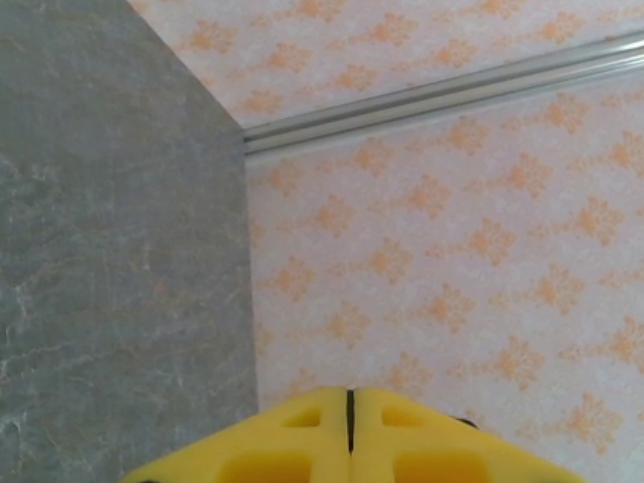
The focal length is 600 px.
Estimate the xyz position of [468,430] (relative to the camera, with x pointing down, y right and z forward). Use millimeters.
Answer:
(24, 19, 79)

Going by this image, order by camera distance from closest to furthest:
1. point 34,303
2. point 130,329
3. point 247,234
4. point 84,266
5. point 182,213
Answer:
point 34,303, point 84,266, point 130,329, point 182,213, point 247,234

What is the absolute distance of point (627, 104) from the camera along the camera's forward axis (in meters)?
0.700

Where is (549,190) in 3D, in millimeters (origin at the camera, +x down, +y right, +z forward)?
(-61, 271, 703)

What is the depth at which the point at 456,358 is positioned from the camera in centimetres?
68.3

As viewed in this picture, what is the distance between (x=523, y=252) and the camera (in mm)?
693

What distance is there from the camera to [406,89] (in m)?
0.765

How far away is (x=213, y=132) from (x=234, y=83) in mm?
77

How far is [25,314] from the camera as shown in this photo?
364 mm

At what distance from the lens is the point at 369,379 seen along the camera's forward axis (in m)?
0.706

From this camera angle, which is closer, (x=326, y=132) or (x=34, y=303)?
(x=34, y=303)

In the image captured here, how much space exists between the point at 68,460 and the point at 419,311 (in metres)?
0.430

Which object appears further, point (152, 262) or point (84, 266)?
point (152, 262)

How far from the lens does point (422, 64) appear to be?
724mm

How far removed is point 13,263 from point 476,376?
0.490m

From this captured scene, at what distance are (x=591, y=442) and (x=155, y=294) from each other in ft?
1.502

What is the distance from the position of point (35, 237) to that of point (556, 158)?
57.5 cm

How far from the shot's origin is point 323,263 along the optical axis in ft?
2.508

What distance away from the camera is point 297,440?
0.248 feet

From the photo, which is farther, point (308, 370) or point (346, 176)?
point (346, 176)

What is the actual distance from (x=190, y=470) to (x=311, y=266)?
0.700m

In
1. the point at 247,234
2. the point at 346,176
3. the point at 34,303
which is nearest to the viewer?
the point at 34,303

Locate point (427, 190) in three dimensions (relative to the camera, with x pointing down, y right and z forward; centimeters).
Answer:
(-6.5, 13.3, 74.9)
